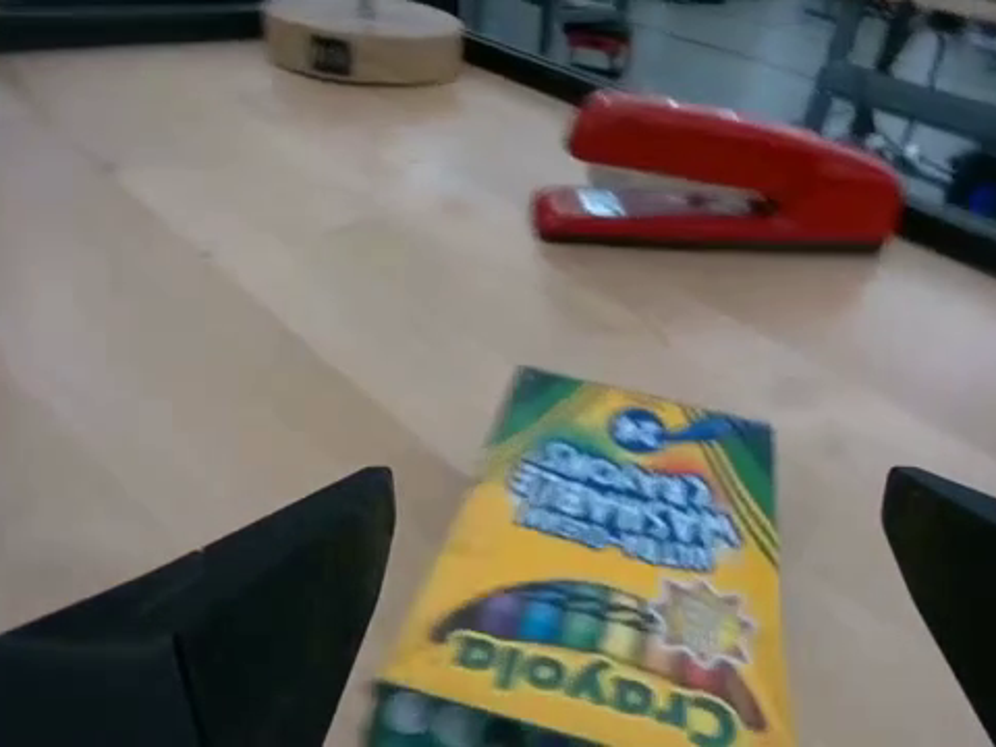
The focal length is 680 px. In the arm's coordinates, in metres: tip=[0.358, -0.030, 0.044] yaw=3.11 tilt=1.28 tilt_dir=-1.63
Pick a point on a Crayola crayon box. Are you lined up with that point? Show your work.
Crayola crayon box: at (602, 559)
Where the gripper would land if lowered straight down: (609, 612)
Error right in the picture: about -0.001 m
Error up in the picture: about 0.014 m
Picture right, in the arm's axes = (cos(yaw), sin(yaw)) = (cos(3.11), sin(3.11)) = (-1.000, 0.032)
Picture up, in the arm's axes = (-sin(yaw), cos(yaw)) = (-0.032, -1.000)
Move = error right * picture right + error up * picture up = -0.001 * (-1.000, 0.032) + 0.014 * (-0.032, -1.000) = (0.001, -0.014) m
Goal = tip + move = (0.358, -0.030) + (0.001, -0.014) = (0.359, -0.044) m
Length of the move = sqrt(0.001^2 + (-0.014)^2) = 0.014 m
Lined up (within 0.02 m)? 0.014 < 0.02, so yes
